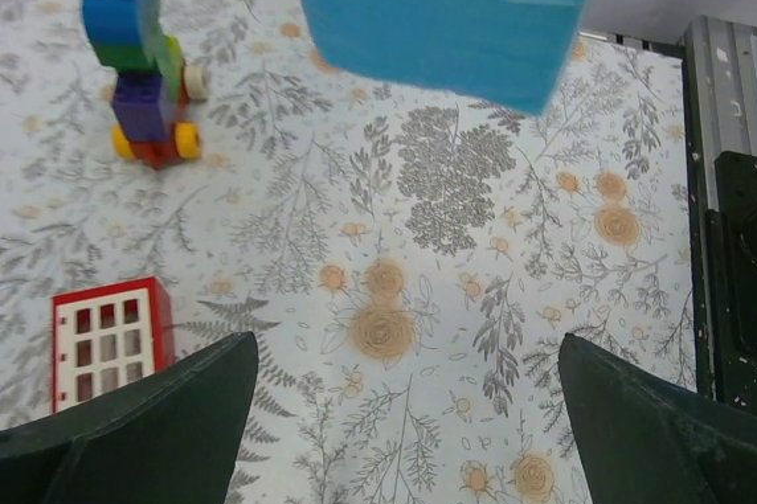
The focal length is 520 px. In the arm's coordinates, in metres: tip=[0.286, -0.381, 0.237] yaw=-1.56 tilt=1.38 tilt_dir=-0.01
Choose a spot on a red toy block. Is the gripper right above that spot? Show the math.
Red toy block: at (113, 331)
Spot straight below the gripper: (382, 469)
Error right in the picture ~ -0.172 m
Error up in the picture ~ 0.073 m
Picture right, in the arm's axes = (cos(yaw), sin(yaw)) = (cos(-1.56), sin(-1.56)) = (0.011, -1.000)
Picture up, in the arm's axes = (-sin(yaw), cos(yaw)) = (1.000, 0.011)
Move = error right * picture right + error up * picture up = -0.172 * (0.011, -1.000) + 0.073 * (1.000, 0.011) = (0.071, 0.173) m
Target = tip + move = (0.286, -0.381) + (0.071, 0.173) = (0.357, -0.208) m
Distance to move = sqrt(0.071**2 + 0.173**2) = 0.187 m
Lined up (within 0.02 m)? 0.187 >= 0.02, so no
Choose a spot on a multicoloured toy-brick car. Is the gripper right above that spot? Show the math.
Multicoloured toy-brick car: at (154, 87)
Spot straight below the gripper: (382, 469)
Error right in the picture ~ -0.173 m
Error up in the picture ~ 0.244 m
Picture right, in the arm's axes = (cos(yaw), sin(yaw)) = (cos(-1.56), sin(-1.56)) = (0.011, -1.000)
Picture up, in the arm's axes = (-sin(yaw), cos(yaw)) = (1.000, 0.011)
Move = error right * picture right + error up * picture up = -0.173 * (0.011, -1.000) + 0.244 * (1.000, 0.011) = (0.242, 0.176) m
Target = tip + move = (0.286, -0.381) + (0.242, 0.176) = (0.528, -0.205) m
Distance to move = sqrt(0.242**2 + 0.176**2) = 0.299 m
Lined up (within 0.02 m)? 0.299 >= 0.02, so no
